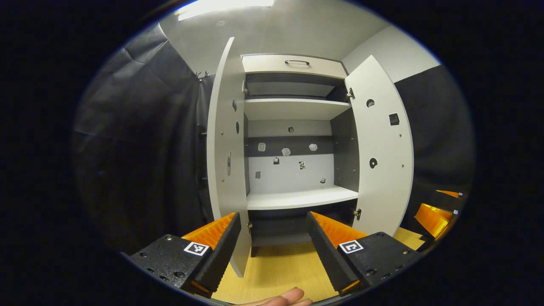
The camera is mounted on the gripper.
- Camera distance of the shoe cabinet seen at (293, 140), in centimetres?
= 77.5
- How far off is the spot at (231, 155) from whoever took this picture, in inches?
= 11.9
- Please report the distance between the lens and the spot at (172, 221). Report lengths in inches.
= 21.2
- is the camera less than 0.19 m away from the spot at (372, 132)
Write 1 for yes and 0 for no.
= 0
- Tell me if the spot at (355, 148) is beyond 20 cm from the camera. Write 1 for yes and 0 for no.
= 1
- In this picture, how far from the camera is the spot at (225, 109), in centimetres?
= 25.4
